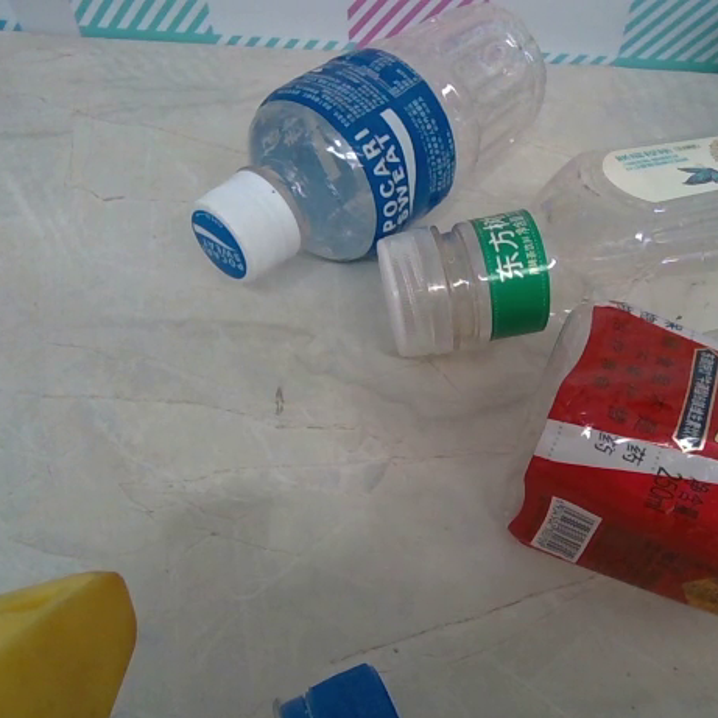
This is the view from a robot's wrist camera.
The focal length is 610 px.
Q1. When listing objects in order starting from the image's right edge, does the red bottle located at x=690, y=468 come before or after the gripper?
A1. Before.

Q2. Sweeping across the image from its right edge, which of the Pocari bottle located at x=371, y=125 or the red bottle located at x=690, y=468 would the gripper draw level with first?
A2. The red bottle.

Q3. With equal real widths, which would appear narrower in the image: the red bottle located at x=690, y=468 or the Pocari bottle located at x=371, y=125?
A3. The Pocari bottle.

